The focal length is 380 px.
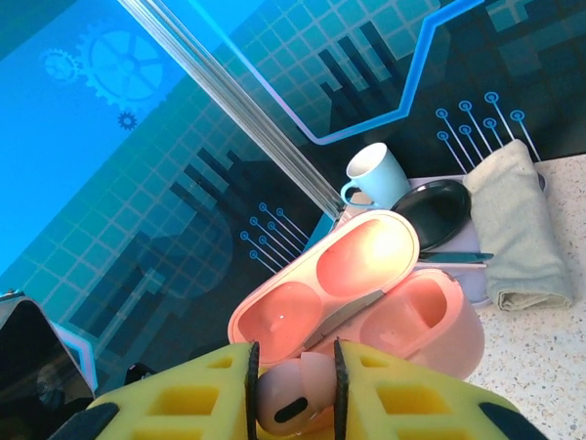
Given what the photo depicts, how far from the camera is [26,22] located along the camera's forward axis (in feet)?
1.873

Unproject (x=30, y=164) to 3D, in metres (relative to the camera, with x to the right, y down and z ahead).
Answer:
(-0.390, -0.082, 0.560)

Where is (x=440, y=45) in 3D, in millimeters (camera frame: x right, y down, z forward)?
(191, -226, 493)

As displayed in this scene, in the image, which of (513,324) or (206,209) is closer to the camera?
(513,324)

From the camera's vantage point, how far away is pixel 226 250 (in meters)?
0.739

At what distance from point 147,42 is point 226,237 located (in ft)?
1.245

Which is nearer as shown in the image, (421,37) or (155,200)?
(421,37)

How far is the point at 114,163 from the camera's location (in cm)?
63.1

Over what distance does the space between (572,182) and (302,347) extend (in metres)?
0.530

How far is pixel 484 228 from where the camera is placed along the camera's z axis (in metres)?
0.514

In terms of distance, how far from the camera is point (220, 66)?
0.723 meters

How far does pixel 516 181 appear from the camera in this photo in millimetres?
504

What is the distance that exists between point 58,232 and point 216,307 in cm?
29.5

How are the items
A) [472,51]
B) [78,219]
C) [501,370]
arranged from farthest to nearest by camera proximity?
[78,219]
[472,51]
[501,370]

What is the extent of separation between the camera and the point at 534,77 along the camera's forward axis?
0.467 meters

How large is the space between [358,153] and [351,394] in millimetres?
663

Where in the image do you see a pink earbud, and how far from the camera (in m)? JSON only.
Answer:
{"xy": [294, 398], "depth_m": 0.077}

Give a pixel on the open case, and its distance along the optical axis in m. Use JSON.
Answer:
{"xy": [387, 295], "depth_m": 0.106}

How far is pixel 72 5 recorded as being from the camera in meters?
0.610
